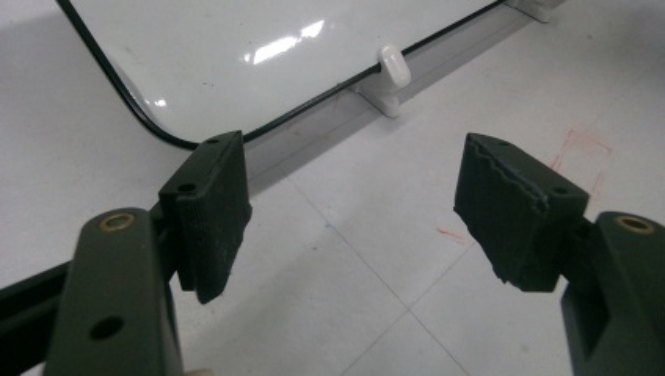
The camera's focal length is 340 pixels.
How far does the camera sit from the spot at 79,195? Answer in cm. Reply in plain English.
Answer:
The camera sees the spot at 79,195 at a depth of 15.7cm.
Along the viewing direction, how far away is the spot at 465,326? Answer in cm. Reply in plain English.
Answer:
From the viewpoint of this photo, the spot at 465,326 is 13.7cm away.
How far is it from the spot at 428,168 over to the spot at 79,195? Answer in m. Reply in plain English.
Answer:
The 3D distance between the spot at 428,168 and the spot at 79,195 comes to 0.170m.
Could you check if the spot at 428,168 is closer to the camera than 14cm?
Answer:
No
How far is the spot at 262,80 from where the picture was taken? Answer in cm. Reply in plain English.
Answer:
The depth of the spot at 262,80 is 14.6cm.
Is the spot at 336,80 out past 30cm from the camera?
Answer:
No
